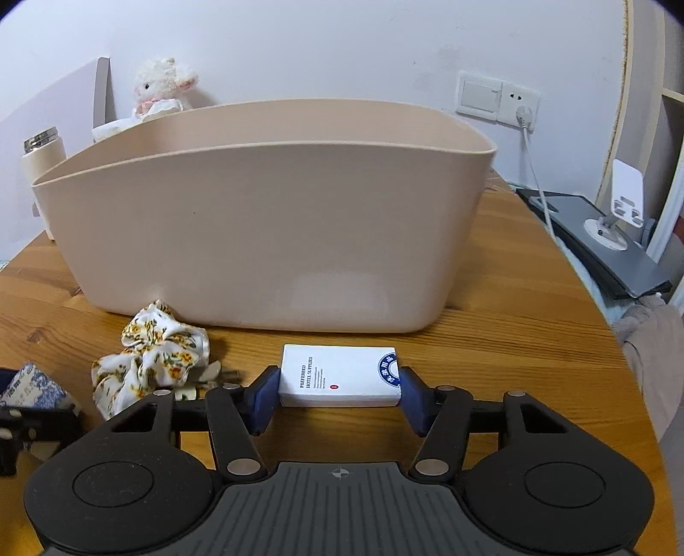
Is it the case that the beige bin located at (265,231) lies farther from the camera than pixel (382,105)? (Y/N) N.
Looking at this photo, is the small white box located at (339,377) or pixel (487,355) farther from where the picture was taken? Pixel (487,355).
distance camera pixel (420,92) Approx. 49.6 cm.
Is it pixel (571,169) or pixel (335,330) that's closer to the camera? Pixel (335,330).
Please tell me the depth of pixel (235,276) as seen from the camera. Approx. 15.6 cm.
